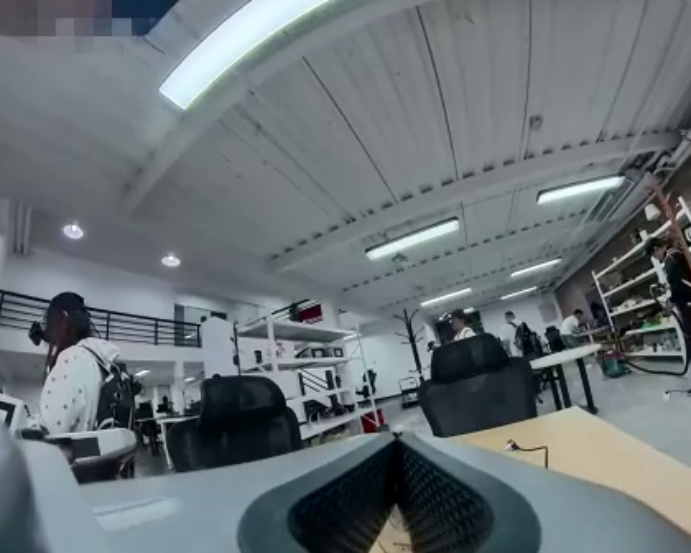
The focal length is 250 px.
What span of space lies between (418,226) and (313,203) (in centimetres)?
108.0

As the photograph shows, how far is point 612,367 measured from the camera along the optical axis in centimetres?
175.6

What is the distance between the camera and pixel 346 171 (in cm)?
173.2

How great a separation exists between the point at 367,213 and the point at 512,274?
2624mm

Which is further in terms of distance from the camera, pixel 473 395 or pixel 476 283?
pixel 476 283

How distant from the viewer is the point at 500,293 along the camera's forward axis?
3.442m

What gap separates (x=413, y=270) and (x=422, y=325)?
41.64 inches

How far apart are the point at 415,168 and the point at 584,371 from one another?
221.4cm

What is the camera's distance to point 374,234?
2527mm

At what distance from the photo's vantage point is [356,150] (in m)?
1.574

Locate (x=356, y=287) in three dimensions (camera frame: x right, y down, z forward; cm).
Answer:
(15.2, 15.3, 368.2)

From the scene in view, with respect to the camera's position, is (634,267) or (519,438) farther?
(634,267)

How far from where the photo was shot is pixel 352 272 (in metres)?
3.253

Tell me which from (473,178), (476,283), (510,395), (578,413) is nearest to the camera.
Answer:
(578,413)

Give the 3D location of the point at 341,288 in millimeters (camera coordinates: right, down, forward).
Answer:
(-63, 177, 3693)

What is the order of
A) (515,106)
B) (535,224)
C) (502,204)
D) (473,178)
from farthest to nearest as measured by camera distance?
(535,224) > (502,204) > (473,178) > (515,106)

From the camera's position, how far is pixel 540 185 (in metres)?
1.887

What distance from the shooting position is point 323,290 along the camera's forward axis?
3.431 meters

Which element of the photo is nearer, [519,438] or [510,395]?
[519,438]

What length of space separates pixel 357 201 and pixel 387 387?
2977 mm

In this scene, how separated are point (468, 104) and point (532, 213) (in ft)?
5.962

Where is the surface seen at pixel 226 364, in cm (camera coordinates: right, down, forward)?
(-276.8, 187.6, 538.4)

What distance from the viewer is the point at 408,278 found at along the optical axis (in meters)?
3.649
